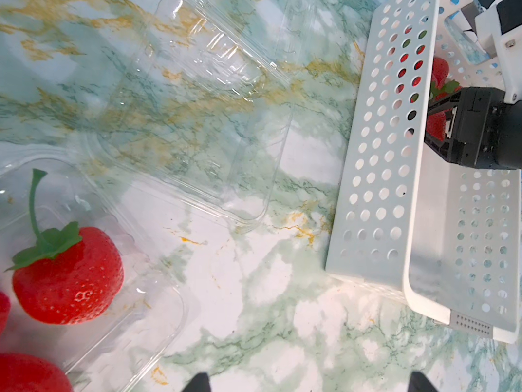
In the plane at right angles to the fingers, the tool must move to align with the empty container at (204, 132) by six centimetres to the left and three centimetres up.
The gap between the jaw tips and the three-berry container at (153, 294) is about twelve centimetres.
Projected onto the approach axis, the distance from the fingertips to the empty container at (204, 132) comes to fifteen centimetres.
